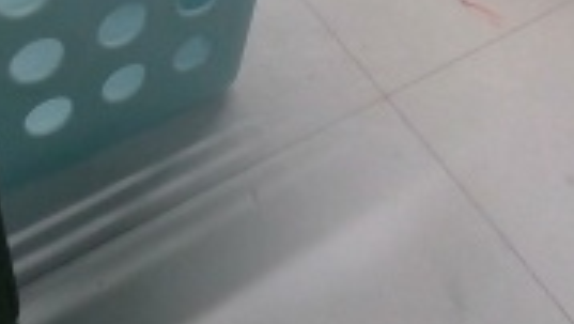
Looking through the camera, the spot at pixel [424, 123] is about 6.5 inches away.
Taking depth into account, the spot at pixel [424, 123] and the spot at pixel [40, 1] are 3.7 inches apart.
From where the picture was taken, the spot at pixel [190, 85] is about 5.8 inches away.
